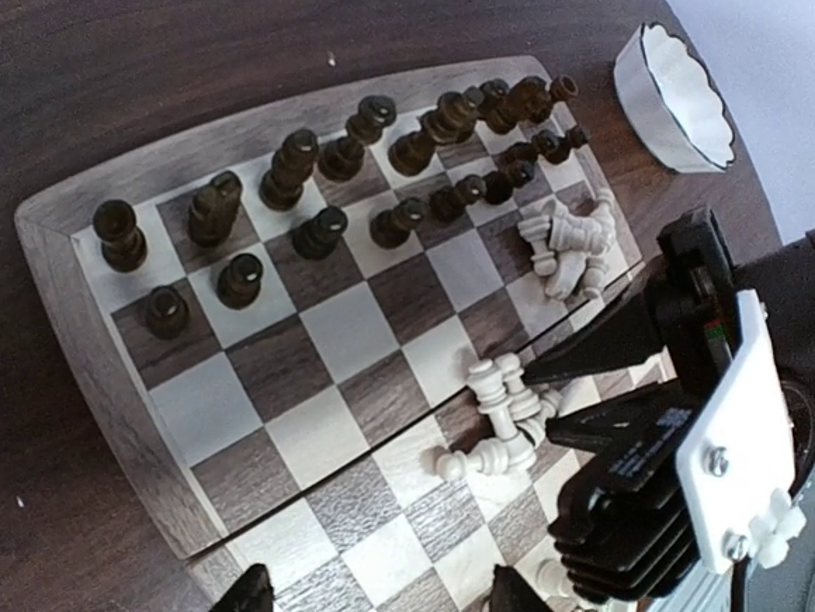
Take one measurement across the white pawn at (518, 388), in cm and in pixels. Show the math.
True size ≈ 3.0 cm
Endpoints: (507, 353), (528, 417)
Size in pixels = √((528 − 507)² + (417 − 353)²) = 67 px
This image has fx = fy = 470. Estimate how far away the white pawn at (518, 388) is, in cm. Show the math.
Distance from the camera = focal length × true size ÷ size in pixels = 470 × 3.0 ÷ 67 = 21.0 cm
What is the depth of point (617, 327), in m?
0.152
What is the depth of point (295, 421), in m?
0.167
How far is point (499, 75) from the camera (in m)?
0.229
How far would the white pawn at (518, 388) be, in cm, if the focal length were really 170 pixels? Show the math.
Distance from the camera = focal length × true size ÷ size in pixels = 170 × 3.0 ÷ 67 = 7.6 cm
